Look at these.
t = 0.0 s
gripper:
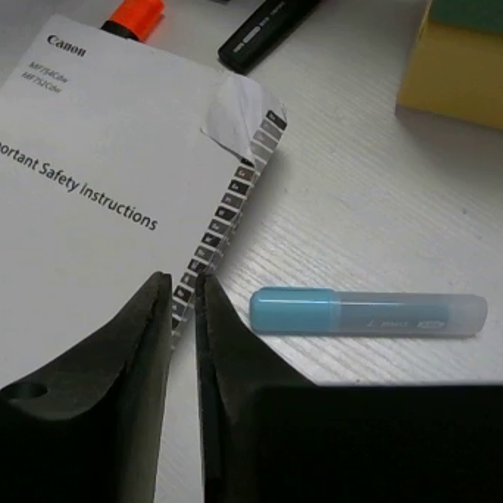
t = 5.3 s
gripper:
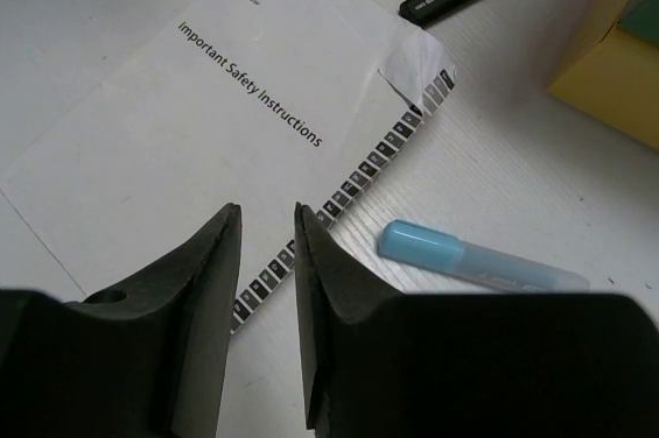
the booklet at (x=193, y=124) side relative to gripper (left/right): left
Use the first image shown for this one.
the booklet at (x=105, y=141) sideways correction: left 5.4cm
